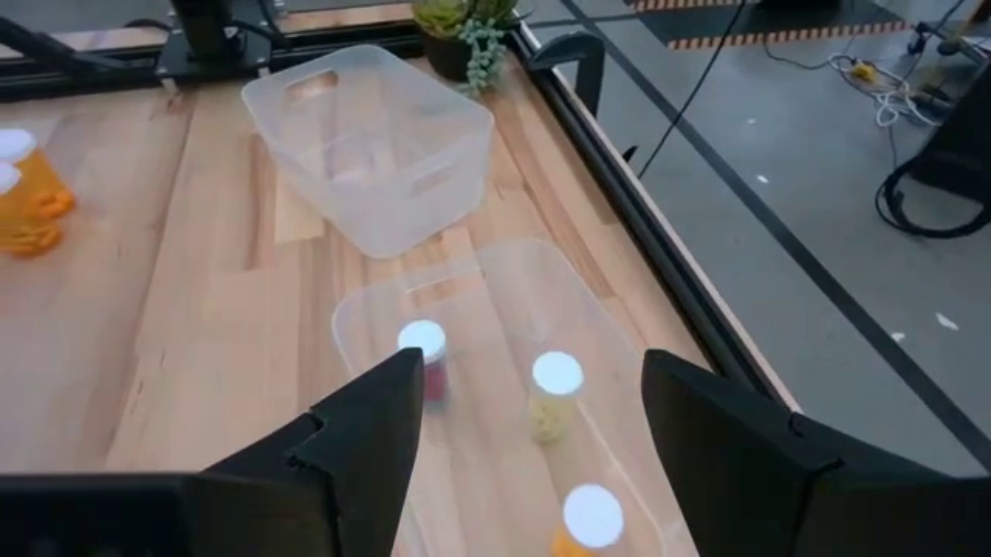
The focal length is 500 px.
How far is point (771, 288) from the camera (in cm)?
150.2
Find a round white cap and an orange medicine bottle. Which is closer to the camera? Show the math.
Round white cap: pixel (593, 511), depth ~ 22.1 cm
Orange medicine bottle: pixel (47, 200), depth ~ 42.4 cm
Compare the depths: 22.1 < 42.4
Closer: round white cap
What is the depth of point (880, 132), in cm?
207.0
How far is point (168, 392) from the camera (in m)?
0.330
